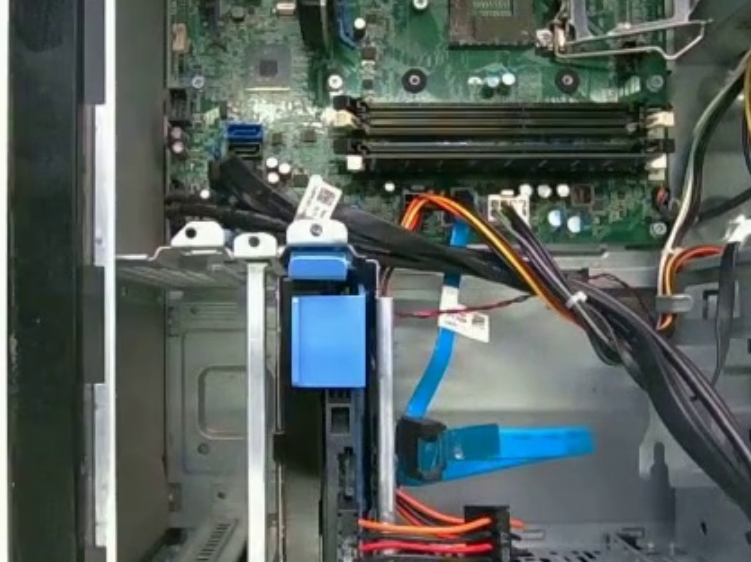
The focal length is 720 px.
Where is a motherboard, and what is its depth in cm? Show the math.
Position in the image: (380, 31)
Endpoints: (171, 62), (667, 62)
Span in the image = 667 - 171 = 496 px
Actual span ~ 24.2 cm
Depth = focal length * actual span / span in the image = 720 * 24.2 / 496 = 35.1 cm
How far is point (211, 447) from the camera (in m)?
0.359
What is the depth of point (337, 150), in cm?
33.1
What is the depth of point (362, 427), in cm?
21.2
